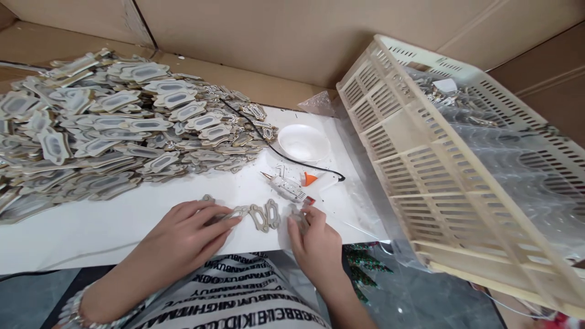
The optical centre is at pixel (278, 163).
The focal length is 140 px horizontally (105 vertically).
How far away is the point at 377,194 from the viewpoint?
1.108 feet

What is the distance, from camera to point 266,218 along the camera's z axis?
24.5 centimetres

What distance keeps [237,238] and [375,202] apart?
303 millimetres

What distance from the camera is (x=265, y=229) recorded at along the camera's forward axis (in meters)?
0.231

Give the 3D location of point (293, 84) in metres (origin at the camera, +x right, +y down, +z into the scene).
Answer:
(0.046, -0.330, 0.452)

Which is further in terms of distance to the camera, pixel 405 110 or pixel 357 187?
pixel 357 187

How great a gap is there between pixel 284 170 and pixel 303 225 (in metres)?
0.136

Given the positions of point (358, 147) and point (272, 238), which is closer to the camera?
point (272, 238)

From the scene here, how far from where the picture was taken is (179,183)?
0.786ft

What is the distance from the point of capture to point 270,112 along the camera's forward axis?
37.2 cm

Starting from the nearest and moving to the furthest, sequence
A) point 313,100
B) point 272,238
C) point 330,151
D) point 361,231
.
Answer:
point 272,238
point 361,231
point 330,151
point 313,100

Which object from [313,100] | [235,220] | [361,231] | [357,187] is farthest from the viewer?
[313,100]

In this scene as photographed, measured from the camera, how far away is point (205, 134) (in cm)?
21.5

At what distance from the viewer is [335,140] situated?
383 millimetres

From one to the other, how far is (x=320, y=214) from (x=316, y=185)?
8.5 cm

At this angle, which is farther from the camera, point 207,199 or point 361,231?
point 361,231

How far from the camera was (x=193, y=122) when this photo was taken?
0.210 meters

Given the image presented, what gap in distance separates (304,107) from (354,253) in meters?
1.193

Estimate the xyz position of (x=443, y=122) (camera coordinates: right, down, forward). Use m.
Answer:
(0.224, -0.074, 0.197)

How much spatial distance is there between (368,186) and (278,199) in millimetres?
228

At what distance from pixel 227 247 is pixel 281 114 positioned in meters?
0.386

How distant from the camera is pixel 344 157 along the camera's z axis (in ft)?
1.201

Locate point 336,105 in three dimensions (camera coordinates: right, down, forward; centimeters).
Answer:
(17.2, -23.0, 43.2)
